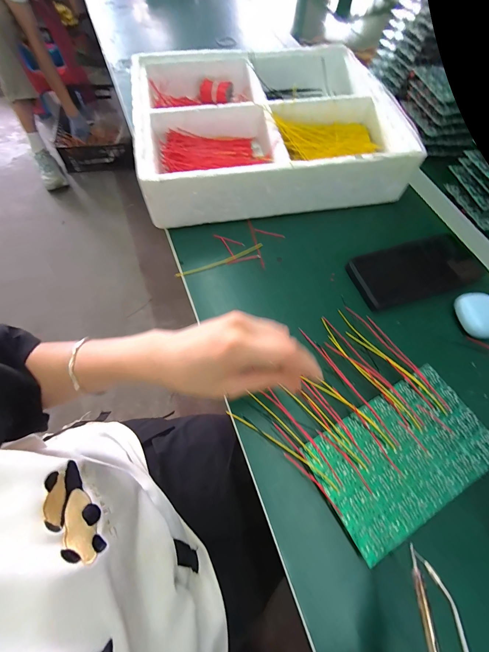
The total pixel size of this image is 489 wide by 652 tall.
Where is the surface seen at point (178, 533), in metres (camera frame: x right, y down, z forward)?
(-0.078, 0.245, 0.341)

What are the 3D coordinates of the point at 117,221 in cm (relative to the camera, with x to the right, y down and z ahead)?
(-67.2, -55.1, 152.8)

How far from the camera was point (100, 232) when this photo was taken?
5.086 ft

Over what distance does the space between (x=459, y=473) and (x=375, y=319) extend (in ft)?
0.570

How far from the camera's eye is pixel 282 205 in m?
0.414

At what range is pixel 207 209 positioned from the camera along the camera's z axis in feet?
1.298

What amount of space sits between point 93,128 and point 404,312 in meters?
2.090

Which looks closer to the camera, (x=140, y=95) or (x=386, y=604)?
(x=386, y=604)

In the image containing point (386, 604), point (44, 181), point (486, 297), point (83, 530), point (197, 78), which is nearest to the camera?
point (83, 530)

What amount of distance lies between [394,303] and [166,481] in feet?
1.197

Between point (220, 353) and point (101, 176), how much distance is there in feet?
6.234

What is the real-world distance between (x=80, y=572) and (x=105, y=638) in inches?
1.79

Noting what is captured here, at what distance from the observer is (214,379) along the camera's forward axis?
0.738 feet

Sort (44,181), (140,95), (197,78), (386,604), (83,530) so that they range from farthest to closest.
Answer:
1. (44,181)
2. (197,78)
3. (140,95)
4. (386,604)
5. (83,530)

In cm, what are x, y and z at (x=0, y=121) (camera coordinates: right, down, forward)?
(-166.0, -139.0, 196.6)

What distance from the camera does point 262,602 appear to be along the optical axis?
40.2 cm

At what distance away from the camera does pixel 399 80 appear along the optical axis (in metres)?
0.559

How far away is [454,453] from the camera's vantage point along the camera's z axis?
0.916 ft

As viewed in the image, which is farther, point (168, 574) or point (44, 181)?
point (44, 181)

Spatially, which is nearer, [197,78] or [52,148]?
[197,78]

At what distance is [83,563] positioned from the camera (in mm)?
186

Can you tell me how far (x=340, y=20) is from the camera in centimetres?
112.0

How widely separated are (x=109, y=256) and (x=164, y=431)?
4.376 feet
